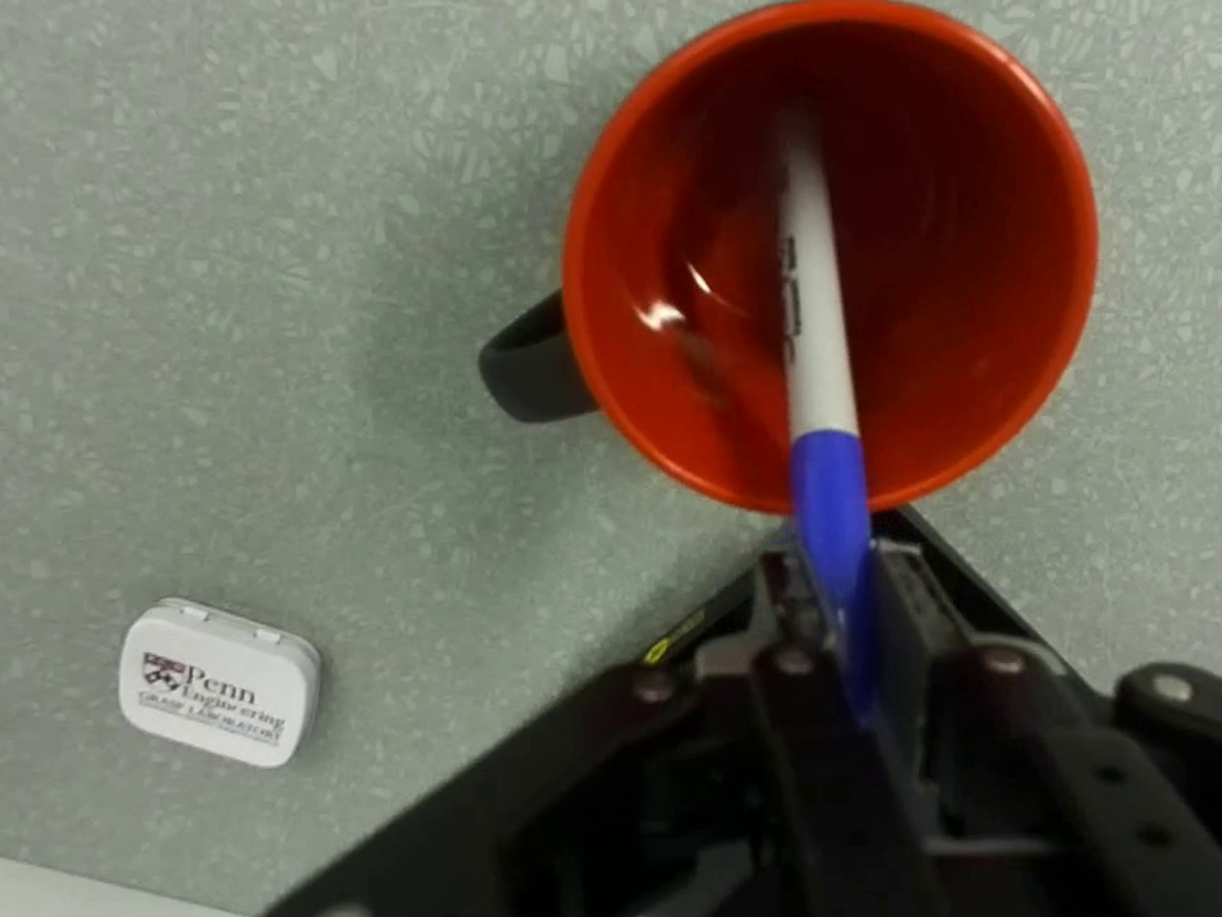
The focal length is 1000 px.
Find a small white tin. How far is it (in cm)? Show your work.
Position in the image: (221, 681)
Edge pixels: (121, 652), (316, 712)
Size in pixels = √((316 - 121)² + (712 - 652)²) = 204 px
Physical size ≈ 6.3 cm
Depth = focal length · physical size / size in pixels = 1000 · 6.3 / 204 = 30.9 cm
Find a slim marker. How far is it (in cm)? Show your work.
Position in the image: (820, 326)
Edge pixels: (789, 422), (855, 416)
Size in pixels = √((855 - 789)² + (422 - 416)²) = 66 px
Physical size ≈ 1.2 cm
Depth = focal length · physical size / size in pixels = 1000 · 1.2 / 66 = 18.2 cm
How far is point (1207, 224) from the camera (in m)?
0.239
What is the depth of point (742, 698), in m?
0.128
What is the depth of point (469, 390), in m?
0.276
